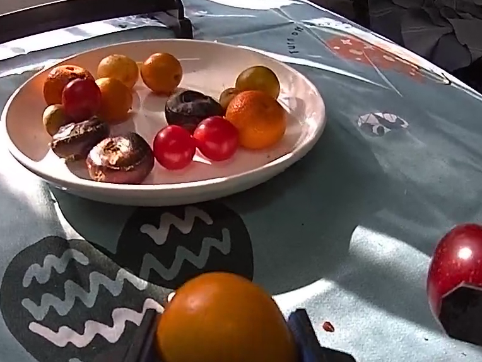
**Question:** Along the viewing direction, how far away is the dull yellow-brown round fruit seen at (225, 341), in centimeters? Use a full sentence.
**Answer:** The range from the camera to the dull yellow-brown round fruit seen at (225, 341) is 9.3 cm.

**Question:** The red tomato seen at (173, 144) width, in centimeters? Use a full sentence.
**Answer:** Side to side, the width of the red tomato seen at (173, 144) is about 2.9 cm.

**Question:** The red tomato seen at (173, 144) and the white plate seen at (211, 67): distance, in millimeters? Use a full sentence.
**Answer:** The white plate seen at (211, 67) lies at a distance from the red tomato seen at (173, 144) of about 174 mm.

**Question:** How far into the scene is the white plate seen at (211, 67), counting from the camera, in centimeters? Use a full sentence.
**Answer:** The depth of the white plate seen at (211, 67) is 38.1 cm.

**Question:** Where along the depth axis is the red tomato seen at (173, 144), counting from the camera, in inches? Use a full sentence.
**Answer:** The camera is separated from the red tomato seen at (173, 144) by 9.7 in.

